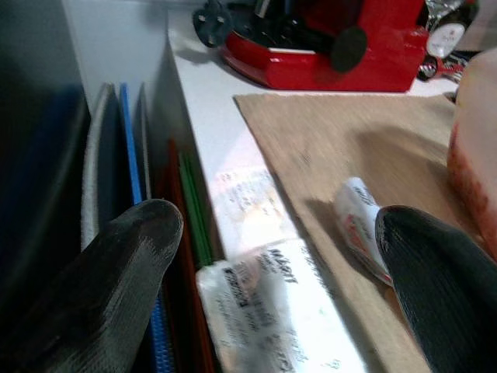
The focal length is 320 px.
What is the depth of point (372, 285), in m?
0.176
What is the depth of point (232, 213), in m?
0.214
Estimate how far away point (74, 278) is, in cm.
6.2
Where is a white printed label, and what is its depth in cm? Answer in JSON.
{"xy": [446, 36], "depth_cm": 51.3}
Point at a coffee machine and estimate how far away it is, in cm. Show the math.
Position in the image: (287, 44)
Edge pixels: (206, 45), (425, 45)
Size in the image = 425 − 206 = 219 px
Actual size ≈ 28.1 cm
Depth = focal length × actual size ÷ size in the image = 320 × 28.1 ÷ 219 = 41.1 cm
